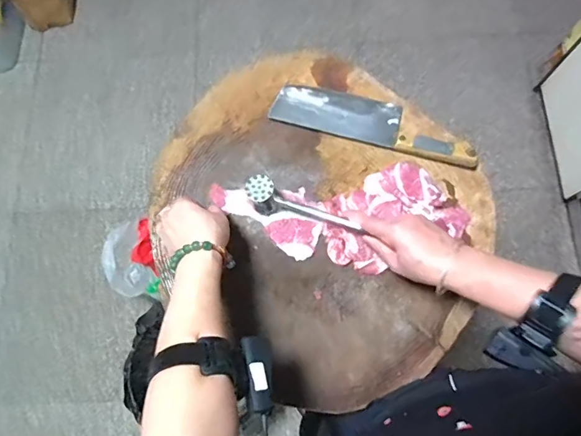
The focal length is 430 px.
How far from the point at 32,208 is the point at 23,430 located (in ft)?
2.187

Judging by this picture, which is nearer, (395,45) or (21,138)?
(21,138)

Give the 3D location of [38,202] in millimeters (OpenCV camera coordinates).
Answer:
(-821, -50, 1412)

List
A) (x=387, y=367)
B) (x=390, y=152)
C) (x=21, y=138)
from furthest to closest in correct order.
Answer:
1. (x=21, y=138)
2. (x=390, y=152)
3. (x=387, y=367)

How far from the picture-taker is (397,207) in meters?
0.566

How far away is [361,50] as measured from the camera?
1.682m

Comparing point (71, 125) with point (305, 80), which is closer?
point (305, 80)

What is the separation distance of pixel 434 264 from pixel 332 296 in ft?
0.483

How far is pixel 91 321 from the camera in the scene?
1325mm

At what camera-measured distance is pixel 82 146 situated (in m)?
1.454

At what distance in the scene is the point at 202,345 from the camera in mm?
373

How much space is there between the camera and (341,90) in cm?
64.7

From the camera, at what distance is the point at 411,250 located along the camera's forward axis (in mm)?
484

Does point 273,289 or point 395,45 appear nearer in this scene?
point 273,289

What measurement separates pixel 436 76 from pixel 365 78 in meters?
1.140

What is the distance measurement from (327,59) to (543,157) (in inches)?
43.24

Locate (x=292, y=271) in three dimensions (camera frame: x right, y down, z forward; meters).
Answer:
(0.002, 0.072, 0.575)

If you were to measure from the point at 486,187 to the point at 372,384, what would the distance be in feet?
0.996

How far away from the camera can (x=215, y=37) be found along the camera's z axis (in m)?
1.639

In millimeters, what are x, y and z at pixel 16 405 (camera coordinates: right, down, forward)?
(-792, 543, 1250)

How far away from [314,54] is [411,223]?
12.87 inches

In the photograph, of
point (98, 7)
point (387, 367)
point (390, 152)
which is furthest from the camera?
point (98, 7)

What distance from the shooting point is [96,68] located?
1.571 meters
